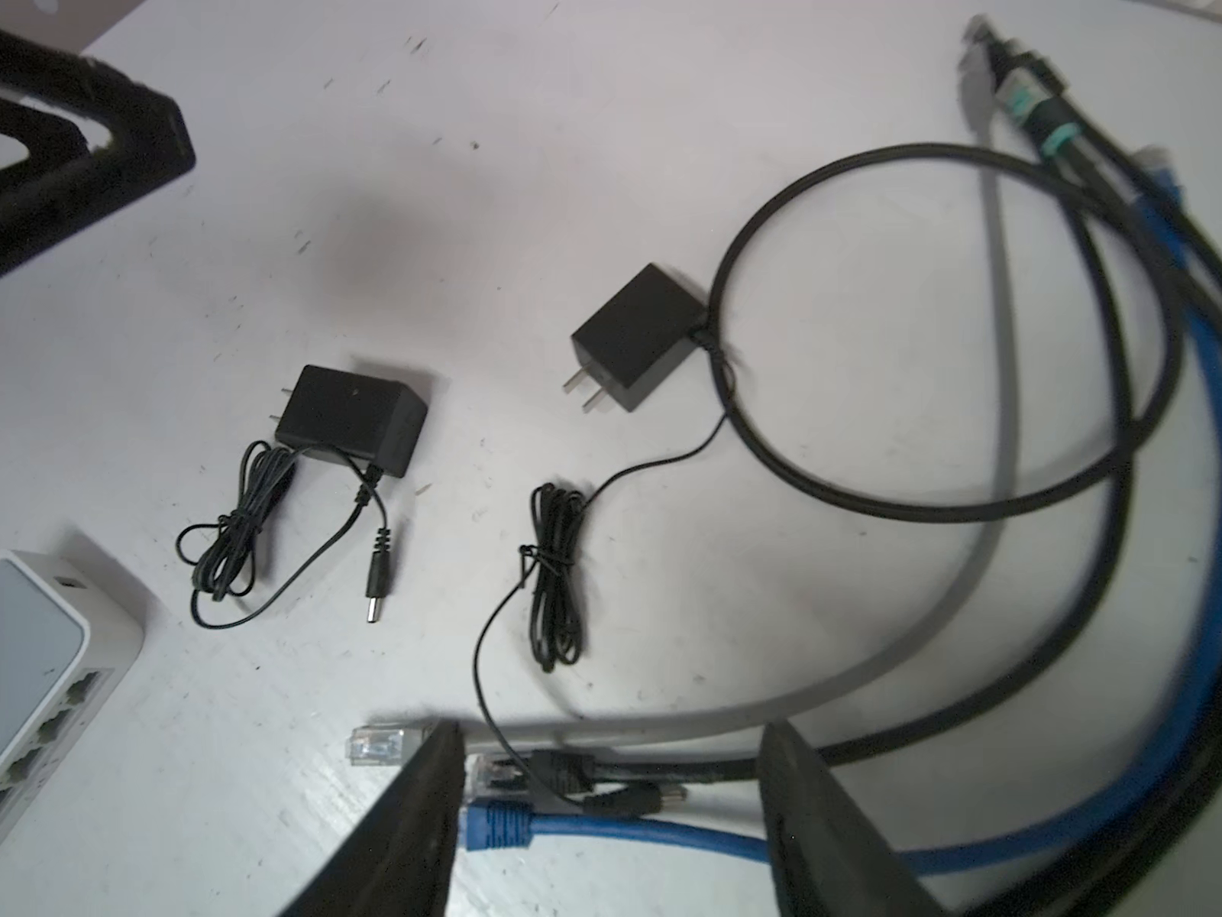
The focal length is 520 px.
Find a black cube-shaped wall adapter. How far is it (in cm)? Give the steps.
Position in the image: (353, 412)
Edge pixels: (343, 449), (364, 375)
Apparent span = sqrt((364 - 343)**2 + (449 - 375)**2) = 77 px
Real span ~ 3.1 cm
Depth = focal length * real span / apparent span = 520 * 3.1 / 77 = 20.9 cm
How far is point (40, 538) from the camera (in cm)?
24.1
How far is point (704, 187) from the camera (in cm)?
26.9
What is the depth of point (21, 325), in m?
0.29
